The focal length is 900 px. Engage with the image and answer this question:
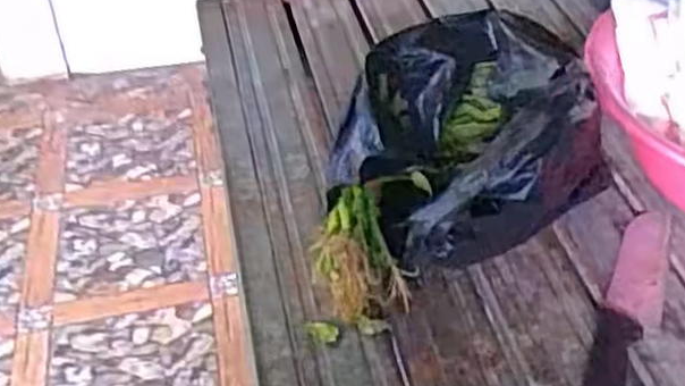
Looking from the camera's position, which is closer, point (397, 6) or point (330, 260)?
point (330, 260)

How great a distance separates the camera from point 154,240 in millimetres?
2062

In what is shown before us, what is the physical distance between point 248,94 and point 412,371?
372 millimetres

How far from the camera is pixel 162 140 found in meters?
2.287

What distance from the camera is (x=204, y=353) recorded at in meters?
1.843

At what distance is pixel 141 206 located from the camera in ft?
7.040

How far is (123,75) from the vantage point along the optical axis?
97.93 inches

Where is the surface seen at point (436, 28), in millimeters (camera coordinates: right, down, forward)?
(77, -135, 733)

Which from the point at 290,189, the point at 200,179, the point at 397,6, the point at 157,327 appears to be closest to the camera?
the point at 290,189

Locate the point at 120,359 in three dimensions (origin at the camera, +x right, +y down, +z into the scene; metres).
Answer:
(-0.434, 0.328, 1.831)

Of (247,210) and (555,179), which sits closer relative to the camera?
(555,179)

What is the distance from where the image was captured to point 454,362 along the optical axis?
2.098 ft

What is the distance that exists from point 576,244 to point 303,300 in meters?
0.229

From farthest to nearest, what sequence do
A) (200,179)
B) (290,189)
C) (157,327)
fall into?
(200,179) → (157,327) → (290,189)

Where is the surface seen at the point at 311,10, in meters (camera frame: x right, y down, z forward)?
(-0.035, -0.212, 1.049)

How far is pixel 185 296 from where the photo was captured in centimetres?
195.2

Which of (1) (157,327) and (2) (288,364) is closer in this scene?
(2) (288,364)

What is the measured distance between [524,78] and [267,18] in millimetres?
427

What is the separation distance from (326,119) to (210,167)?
1438mm

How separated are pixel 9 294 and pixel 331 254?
1.471 metres

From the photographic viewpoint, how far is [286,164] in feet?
2.725

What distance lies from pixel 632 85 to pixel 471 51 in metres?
0.164

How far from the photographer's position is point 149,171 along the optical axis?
2220 mm
